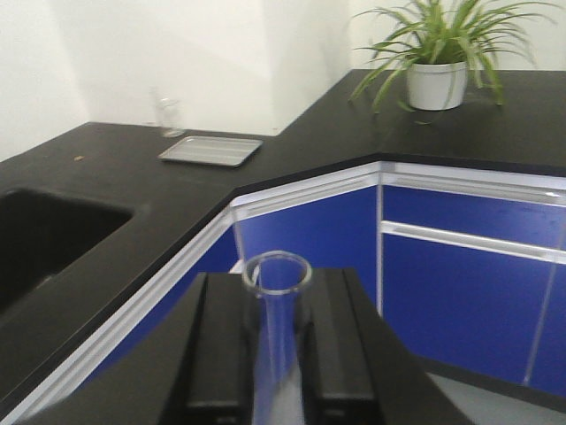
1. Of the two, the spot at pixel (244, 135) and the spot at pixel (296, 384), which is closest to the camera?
the spot at pixel (296, 384)
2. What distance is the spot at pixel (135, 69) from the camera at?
127.5 centimetres
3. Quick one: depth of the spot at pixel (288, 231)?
106.8 centimetres
